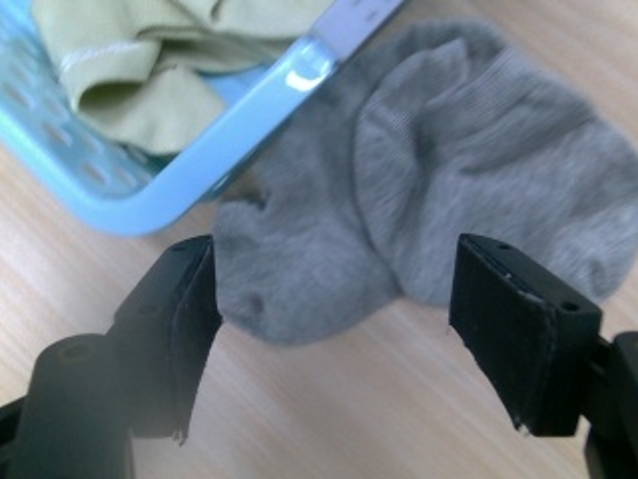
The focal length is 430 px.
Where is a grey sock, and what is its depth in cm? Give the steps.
Location: (443, 188)
Edges: (221, 203), (630, 145)
Span in the image = √((630 − 221)² + (203 − 145)²) = 413 px
True span ≈ 15.2 cm
Distance = focal length × true span ÷ span in the image = 430 × 15.2 ÷ 413 = 15.8 cm
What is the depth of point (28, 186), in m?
0.189
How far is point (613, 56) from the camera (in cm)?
16.9
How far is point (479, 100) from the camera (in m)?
0.148
